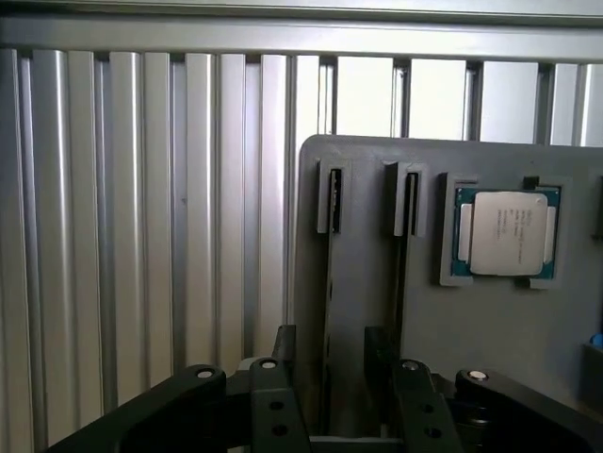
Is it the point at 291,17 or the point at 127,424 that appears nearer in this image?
the point at 127,424

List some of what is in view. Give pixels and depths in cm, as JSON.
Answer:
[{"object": "processor chip", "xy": [508, 231], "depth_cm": 18.4}, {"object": "ram", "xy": [327, 301], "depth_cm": 19.4}, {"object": "grey holder block", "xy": [363, 282], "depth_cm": 19.9}]

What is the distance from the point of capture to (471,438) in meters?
0.09

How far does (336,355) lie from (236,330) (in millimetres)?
57

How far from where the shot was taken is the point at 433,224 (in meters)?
0.20

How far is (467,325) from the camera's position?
202mm

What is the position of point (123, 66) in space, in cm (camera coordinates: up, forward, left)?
(8.7, 19.5, 9.4)

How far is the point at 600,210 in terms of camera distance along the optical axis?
0.645 ft

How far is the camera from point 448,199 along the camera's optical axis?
18.5 centimetres

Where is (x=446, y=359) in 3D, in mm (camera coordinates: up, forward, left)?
(-71, 203, -80)

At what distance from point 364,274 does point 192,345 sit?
10.3 centimetres

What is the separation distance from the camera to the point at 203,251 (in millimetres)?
203

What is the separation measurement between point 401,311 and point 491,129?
0.11 metres

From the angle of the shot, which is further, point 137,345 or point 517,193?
point 137,345

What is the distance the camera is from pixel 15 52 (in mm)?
194

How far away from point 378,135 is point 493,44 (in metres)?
0.08

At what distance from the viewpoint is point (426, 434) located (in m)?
0.07
